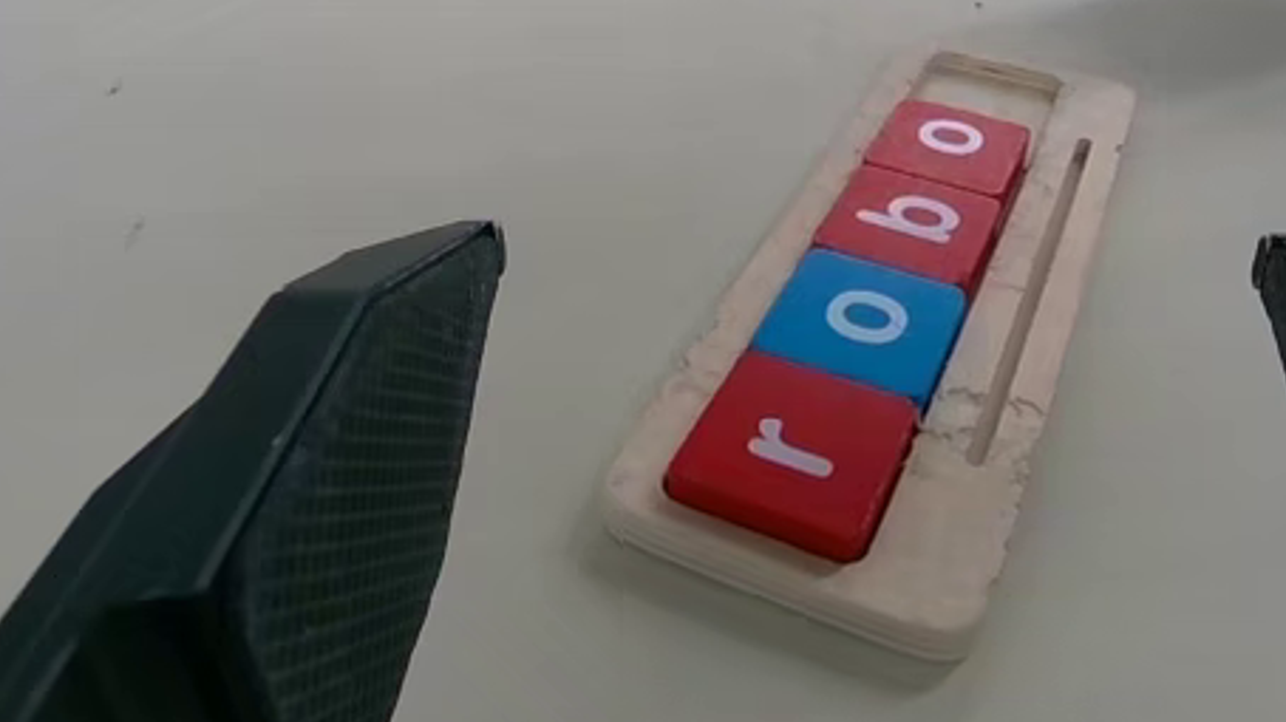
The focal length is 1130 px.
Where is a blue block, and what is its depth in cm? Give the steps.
Position in the image: (851, 318)
Edge pixels: (779, 292), (948, 350)
Size in pixels = sqrt((948 - 779)^2 + (350 - 292)^2) = 179 px
True size: about 3.5 cm
Depth = focal length * true size / size in pixels = 1130 * 3.5 / 179 = 22.1 cm
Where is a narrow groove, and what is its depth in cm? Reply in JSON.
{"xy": [1083, 148], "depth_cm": 28.5}
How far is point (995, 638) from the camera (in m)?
0.176
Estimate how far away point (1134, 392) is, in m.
0.223
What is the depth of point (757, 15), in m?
0.346
